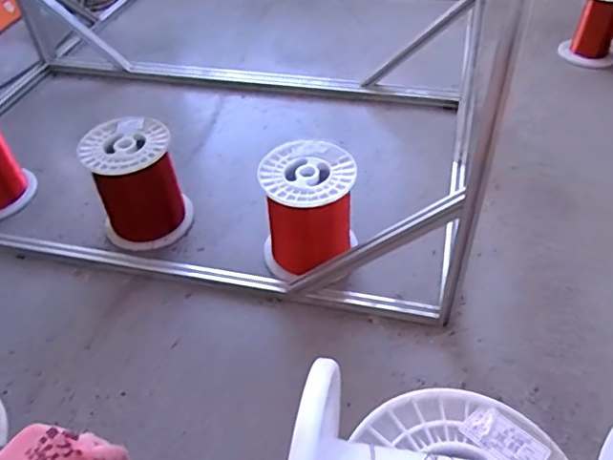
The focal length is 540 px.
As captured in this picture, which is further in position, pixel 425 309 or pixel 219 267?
pixel 219 267

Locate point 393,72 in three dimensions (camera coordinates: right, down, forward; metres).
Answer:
(0.261, -0.472, 1.611)

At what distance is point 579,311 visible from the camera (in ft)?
3.558

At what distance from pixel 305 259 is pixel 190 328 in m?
0.276

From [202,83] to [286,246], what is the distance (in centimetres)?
88.8

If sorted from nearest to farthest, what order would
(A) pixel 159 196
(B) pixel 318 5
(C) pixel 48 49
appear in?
(A) pixel 159 196
(C) pixel 48 49
(B) pixel 318 5

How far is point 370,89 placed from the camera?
166.2 centimetres

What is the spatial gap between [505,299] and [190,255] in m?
0.698

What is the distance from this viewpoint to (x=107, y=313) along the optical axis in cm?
113.9

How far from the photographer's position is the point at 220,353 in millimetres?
1042

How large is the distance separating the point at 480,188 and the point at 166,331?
0.673 m

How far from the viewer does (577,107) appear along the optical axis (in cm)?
162.8

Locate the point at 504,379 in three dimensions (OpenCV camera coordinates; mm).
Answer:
(359, 271, 979)

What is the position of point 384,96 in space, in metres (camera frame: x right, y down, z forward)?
(0.239, -0.409, 1.658)

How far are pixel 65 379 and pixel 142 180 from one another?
42.9 centimetres

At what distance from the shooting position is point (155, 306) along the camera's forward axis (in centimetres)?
114.8

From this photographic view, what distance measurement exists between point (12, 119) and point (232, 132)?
82.4 cm

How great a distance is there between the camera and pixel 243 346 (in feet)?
3.431

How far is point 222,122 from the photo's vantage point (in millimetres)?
1632

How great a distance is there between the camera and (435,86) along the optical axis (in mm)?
1613

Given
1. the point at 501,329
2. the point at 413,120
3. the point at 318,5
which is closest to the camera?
the point at 501,329

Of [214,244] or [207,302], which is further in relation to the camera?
[214,244]

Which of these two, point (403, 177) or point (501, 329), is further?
point (403, 177)
